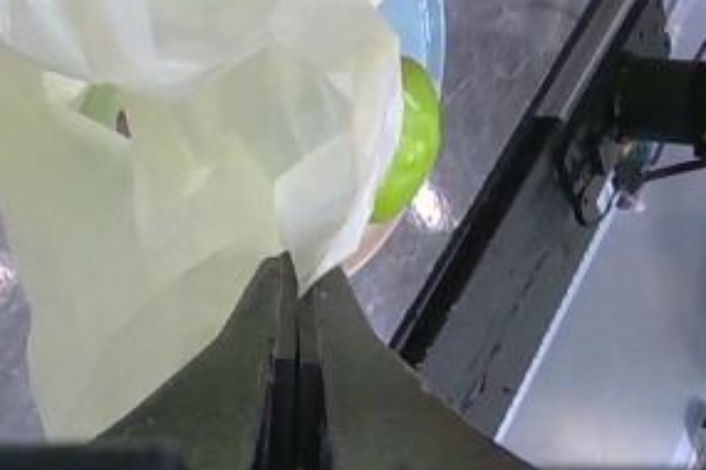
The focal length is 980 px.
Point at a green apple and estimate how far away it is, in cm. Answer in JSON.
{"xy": [424, 115], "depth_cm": 38.0}
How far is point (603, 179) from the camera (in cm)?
72.6
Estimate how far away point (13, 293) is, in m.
0.344
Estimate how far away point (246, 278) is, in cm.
15.3
